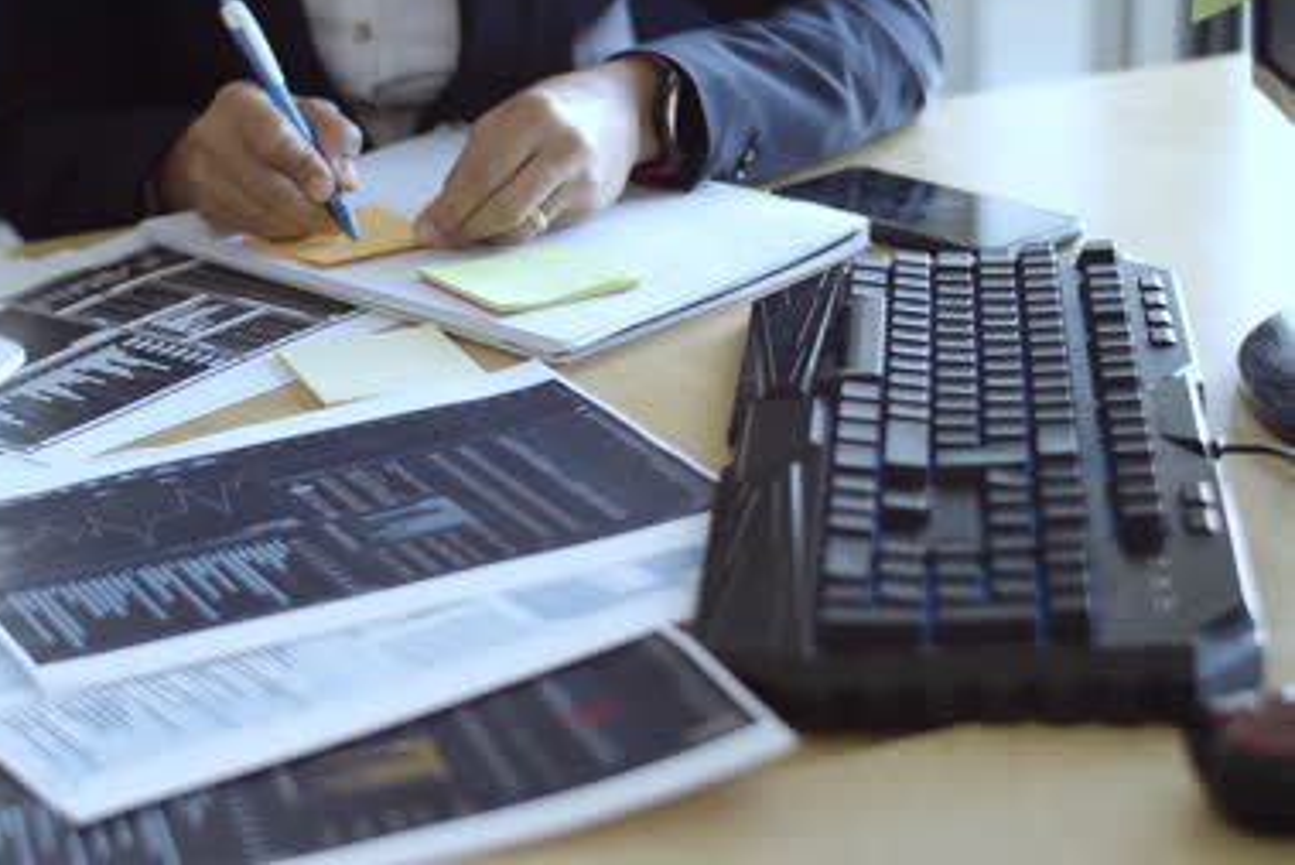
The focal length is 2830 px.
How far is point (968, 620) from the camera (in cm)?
90.1
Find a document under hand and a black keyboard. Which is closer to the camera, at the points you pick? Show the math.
Document under hand: at (623, 241), depth: about 126.3 cm
Black keyboard: at (978, 497), depth: about 96.9 cm
Depths: 96.9 < 126.3
Closer: black keyboard
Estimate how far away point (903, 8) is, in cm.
148.2
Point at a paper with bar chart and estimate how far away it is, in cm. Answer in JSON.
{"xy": [261, 682], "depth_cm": 93.8}
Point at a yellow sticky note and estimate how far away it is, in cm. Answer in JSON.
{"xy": [527, 278], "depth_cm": 122.0}
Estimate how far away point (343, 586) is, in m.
0.98
